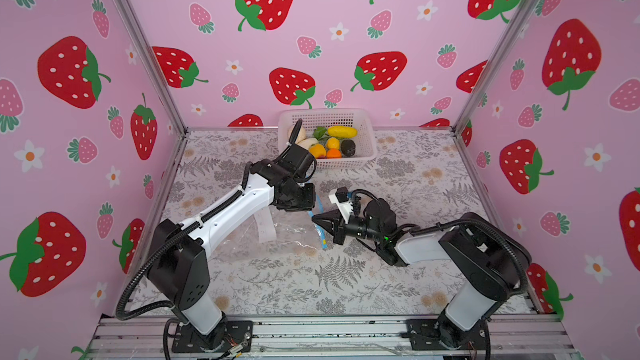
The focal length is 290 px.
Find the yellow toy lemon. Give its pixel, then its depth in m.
(332, 143), 1.133 m
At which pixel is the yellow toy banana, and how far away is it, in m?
(338, 131), 1.168 m
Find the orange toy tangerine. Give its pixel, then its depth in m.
(332, 152), 1.110 m
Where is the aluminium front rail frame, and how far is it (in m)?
(533, 345), 0.742 m
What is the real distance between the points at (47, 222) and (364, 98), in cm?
102.6
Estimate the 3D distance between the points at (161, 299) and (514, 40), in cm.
134.1
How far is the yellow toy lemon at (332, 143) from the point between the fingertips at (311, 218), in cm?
38.7
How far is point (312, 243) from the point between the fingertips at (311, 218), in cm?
7.5
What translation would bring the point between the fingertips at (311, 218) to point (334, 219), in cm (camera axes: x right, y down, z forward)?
5.9, -0.8, -5.3
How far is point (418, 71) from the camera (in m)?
1.076
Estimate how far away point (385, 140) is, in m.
1.213
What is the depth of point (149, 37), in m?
0.959
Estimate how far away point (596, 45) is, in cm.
67.9
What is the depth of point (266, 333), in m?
0.774
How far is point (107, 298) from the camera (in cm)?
80.1
